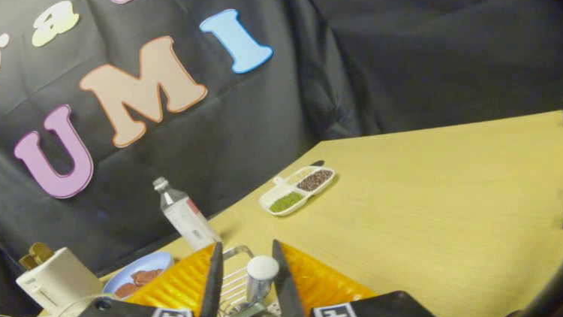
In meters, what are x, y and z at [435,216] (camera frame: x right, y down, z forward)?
(0.183, 0.078, 0.239)

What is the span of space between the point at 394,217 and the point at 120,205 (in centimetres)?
78.9

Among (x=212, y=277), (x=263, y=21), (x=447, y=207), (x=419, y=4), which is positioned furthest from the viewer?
(x=263, y=21)

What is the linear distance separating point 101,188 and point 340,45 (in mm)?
1080

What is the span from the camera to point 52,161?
0.58 meters

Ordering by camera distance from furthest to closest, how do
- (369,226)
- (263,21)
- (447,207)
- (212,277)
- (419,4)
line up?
1. (263,21)
2. (419,4)
3. (369,226)
4. (447,207)
5. (212,277)

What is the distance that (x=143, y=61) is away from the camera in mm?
678

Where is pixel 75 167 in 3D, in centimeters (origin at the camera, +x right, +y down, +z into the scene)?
(-68.8, 4.5, 61.5)

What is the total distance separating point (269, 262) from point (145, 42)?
0.90 meters

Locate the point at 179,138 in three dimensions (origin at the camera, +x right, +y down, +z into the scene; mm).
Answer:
(-327, -72, 738)

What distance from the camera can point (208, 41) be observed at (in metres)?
0.75

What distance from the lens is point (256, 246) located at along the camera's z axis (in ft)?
1.25

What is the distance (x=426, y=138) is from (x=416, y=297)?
1.183 ft

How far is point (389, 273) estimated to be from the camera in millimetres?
204

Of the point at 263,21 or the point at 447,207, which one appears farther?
the point at 263,21

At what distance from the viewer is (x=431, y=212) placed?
0.25 m

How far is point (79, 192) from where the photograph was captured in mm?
622

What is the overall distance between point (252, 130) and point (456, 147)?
2.016 feet

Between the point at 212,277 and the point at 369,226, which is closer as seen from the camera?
the point at 212,277

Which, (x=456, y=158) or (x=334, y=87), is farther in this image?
(x=334, y=87)

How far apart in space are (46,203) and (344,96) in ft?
3.91

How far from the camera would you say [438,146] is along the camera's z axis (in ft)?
1.21

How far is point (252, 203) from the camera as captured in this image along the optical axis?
574 millimetres
